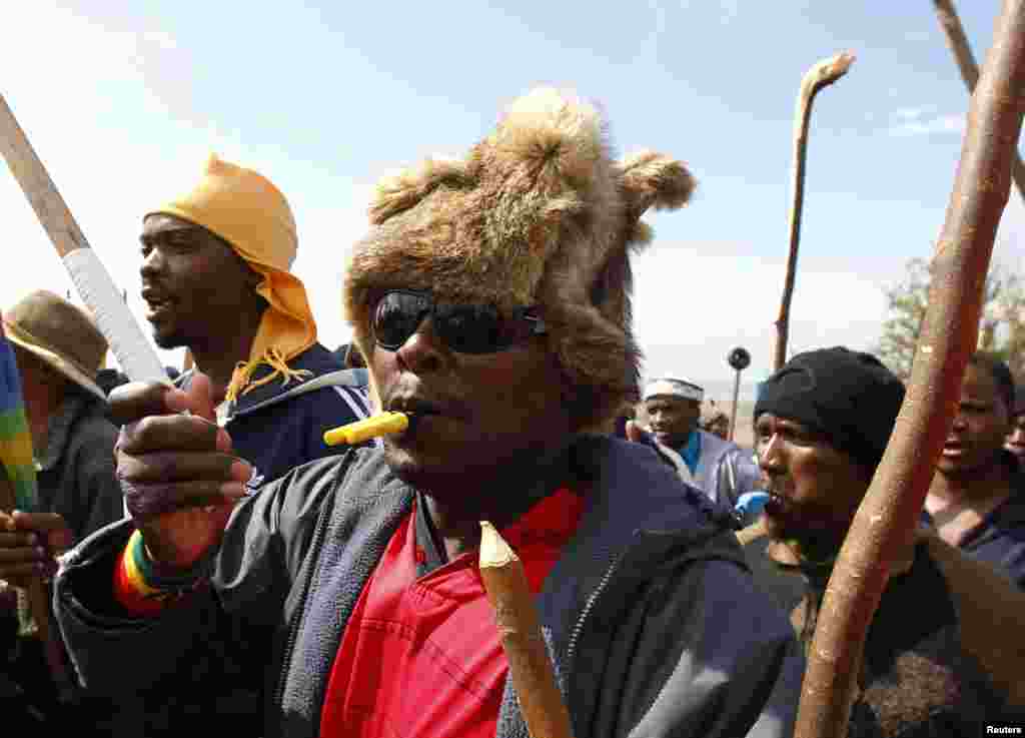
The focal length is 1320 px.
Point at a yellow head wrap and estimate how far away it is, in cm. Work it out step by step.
Location: (262, 252)
Edge pixels: (215, 154), (295, 380)
Apparent size = √((295 − 215)² + (380 − 154)²) = 240 px
True size ≈ 31.6 cm
Depth = focal length × true size ÷ apparent size = 1320 × 31.6 ÷ 240 = 173.8 cm
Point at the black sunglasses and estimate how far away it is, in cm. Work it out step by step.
Location: (450, 322)
Edge pixels: (372, 314), (545, 331)
Apparent size = √((545 − 372)² + (331 − 314)²) = 174 px
True size ≈ 15.8 cm
Depth = focal length × true size ÷ apparent size = 1320 × 15.8 ÷ 174 = 119.9 cm
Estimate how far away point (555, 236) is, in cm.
120.2
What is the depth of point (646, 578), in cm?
109.9
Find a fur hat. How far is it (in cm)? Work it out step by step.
Location: (529, 237)
Edge pixels: (372, 207), (628, 256)
Apparent size = √((628 − 372)² + (256 − 207)²) = 261 px
True size ≈ 24.0 cm
Depth = focal length × true size ÷ apparent size = 1320 × 24.0 ÷ 261 = 121.4 cm
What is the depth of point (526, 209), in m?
1.20
